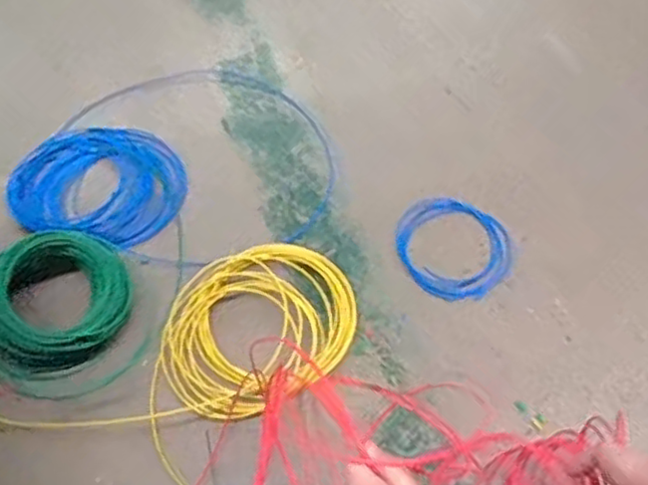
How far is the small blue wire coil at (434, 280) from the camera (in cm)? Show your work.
Edges: (394, 249), (512, 249)
Actual size ≈ 18.3 cm
Size in pixels = 512 - 394 = 118 px
Focal length ≈ 670 px
Distance from the camera = focal length * actual size / size in pixels = 670 * 18.3 / 118 = 103.9 cm
